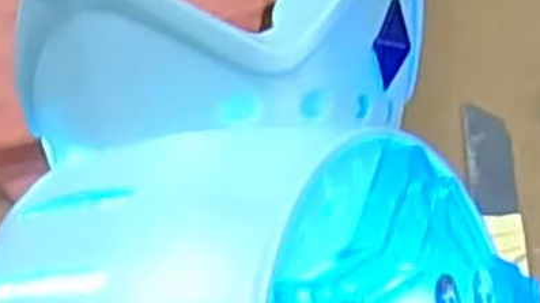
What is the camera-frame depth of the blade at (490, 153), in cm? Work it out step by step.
Opposite edges: (478, 107), (491, 216)
Physical span parallel to the image plane ≈ 4.3 cm
Apparent span = √((491 − 478)² + (216 − 107)²) = 110 px
Focal length ≈ 1030 px
Distance from the camera = focal length × physical span / apparent span = 1030 × 4.3 / 110 = 40.3 cm
